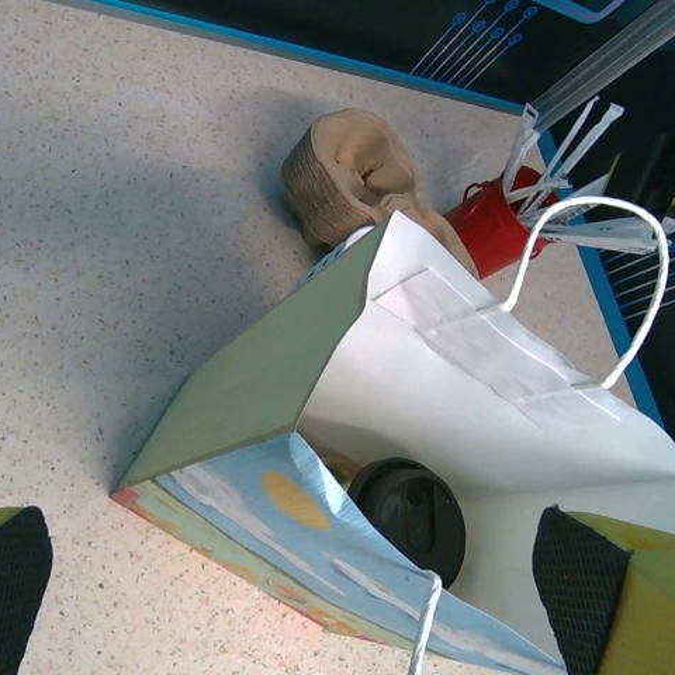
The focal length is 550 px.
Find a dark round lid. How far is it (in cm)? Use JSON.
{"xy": [404, 499], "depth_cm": 33.6}
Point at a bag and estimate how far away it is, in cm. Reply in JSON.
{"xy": [391, 357], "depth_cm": 31.6}
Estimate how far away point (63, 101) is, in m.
0.477
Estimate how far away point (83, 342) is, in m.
0.417
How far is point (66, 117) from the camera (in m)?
0.474
